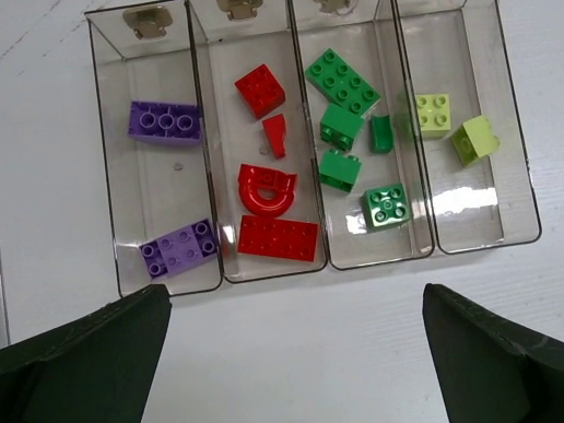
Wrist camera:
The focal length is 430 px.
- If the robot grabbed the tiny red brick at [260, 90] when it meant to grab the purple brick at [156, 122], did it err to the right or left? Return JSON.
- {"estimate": "right"}
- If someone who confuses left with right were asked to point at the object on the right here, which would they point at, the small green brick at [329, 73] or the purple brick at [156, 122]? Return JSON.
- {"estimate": "the purple brick"}
